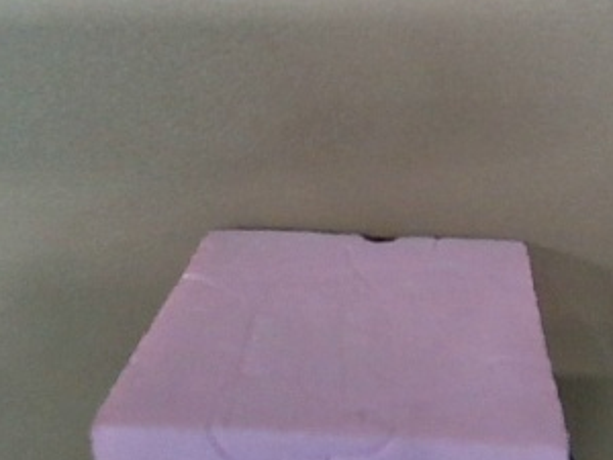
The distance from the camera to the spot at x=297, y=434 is 0.11 m.
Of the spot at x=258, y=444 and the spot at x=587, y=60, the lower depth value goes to the spot at x=258, y=444.
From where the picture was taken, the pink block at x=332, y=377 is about 0.12 m away.
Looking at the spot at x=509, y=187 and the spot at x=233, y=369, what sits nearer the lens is the spot at x=233, y=369.
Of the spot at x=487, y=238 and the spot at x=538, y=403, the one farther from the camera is the spot at x=487, y=238.
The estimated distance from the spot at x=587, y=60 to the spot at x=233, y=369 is 0.08 m.
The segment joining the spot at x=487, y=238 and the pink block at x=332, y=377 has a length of 0.05 m.
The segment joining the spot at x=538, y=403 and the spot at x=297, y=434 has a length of 0.03 m.
